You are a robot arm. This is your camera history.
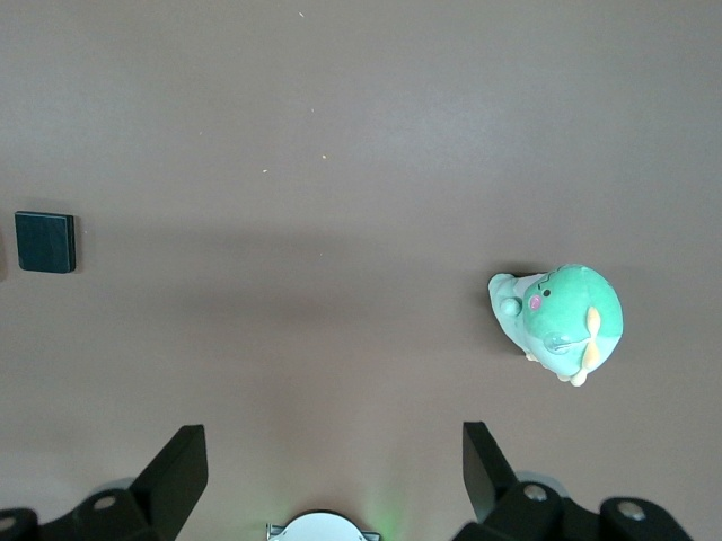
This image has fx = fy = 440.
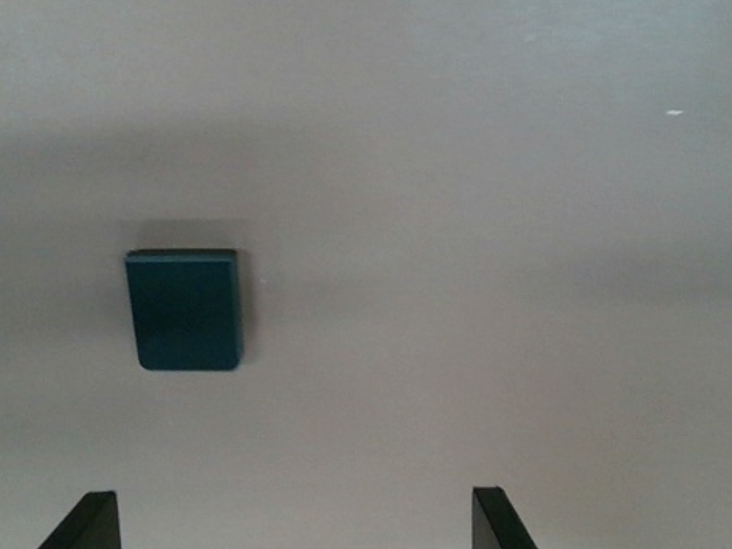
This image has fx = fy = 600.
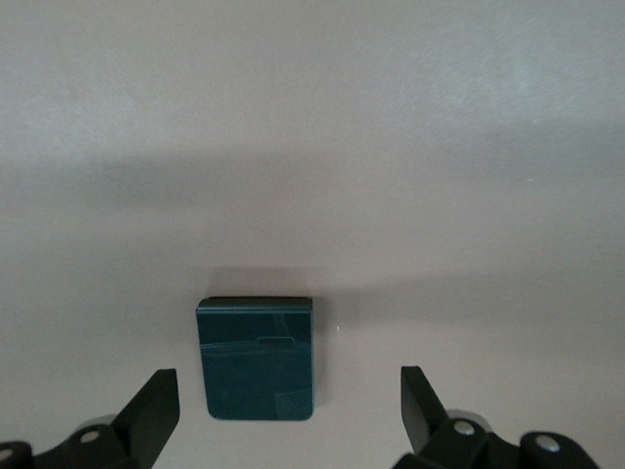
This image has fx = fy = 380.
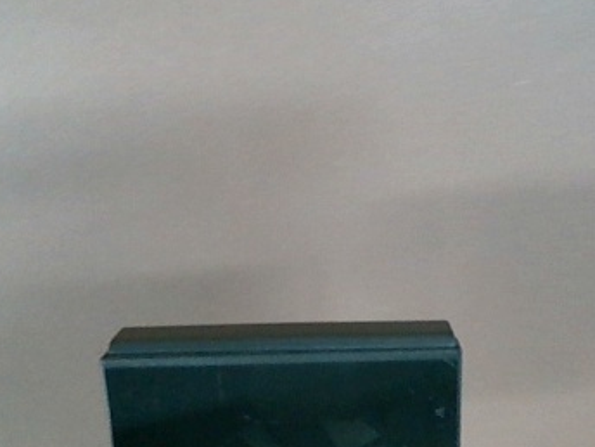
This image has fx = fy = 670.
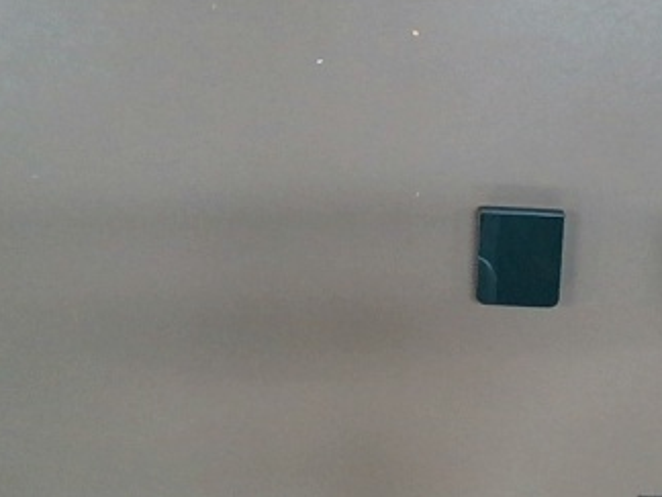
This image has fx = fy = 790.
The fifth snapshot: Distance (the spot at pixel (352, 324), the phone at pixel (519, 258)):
0.160 m
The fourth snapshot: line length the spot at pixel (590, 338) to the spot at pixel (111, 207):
0.191 m
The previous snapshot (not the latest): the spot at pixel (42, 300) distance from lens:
0.262 m
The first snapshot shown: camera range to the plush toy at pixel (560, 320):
0.454 m
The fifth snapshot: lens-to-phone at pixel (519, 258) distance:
0.651 m
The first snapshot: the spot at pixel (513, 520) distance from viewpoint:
0.094 m
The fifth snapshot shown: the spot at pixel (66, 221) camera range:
0.742 m
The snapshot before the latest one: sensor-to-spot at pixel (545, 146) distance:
0.237 m
